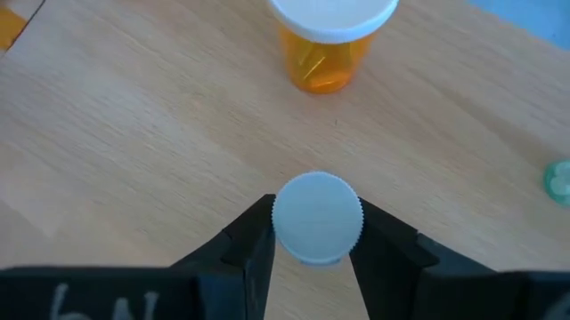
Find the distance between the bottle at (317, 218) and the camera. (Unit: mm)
84 mm
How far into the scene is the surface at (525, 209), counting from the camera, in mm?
130 mm
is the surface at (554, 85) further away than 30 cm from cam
nope
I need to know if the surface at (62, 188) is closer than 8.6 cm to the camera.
nope
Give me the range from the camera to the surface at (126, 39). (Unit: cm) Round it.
16 cm
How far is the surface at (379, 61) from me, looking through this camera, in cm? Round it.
14 cm
